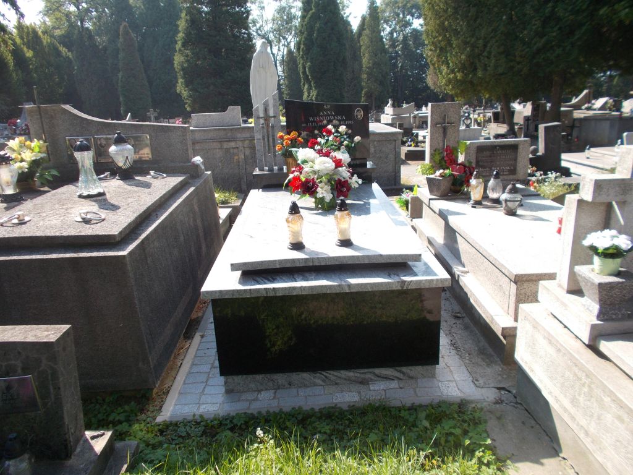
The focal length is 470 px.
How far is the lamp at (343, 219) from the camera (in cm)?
238.6
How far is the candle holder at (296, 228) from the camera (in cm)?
253.0
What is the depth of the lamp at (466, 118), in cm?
785.7
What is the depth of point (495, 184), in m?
3.583
